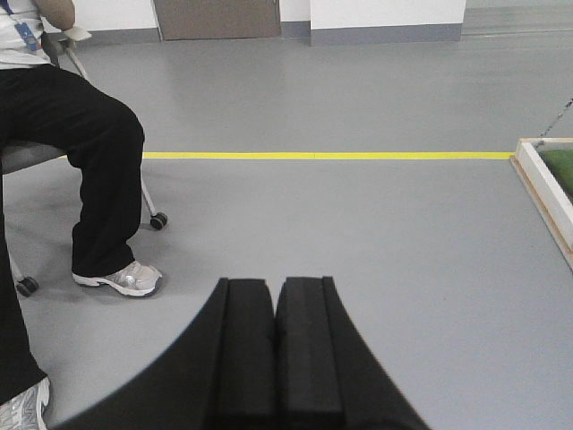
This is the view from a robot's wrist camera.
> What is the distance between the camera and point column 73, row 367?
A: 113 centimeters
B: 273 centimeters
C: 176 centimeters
A: 113 centimeters
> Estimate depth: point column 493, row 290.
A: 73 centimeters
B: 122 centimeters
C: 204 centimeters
B: 122 centimeters
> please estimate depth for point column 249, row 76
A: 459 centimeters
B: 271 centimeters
B: 271 centimeters
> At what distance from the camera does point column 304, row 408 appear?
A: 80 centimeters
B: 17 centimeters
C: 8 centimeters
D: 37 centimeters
C: 8 centimeters
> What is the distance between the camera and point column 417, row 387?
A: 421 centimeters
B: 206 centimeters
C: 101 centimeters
C: 101 centimeters
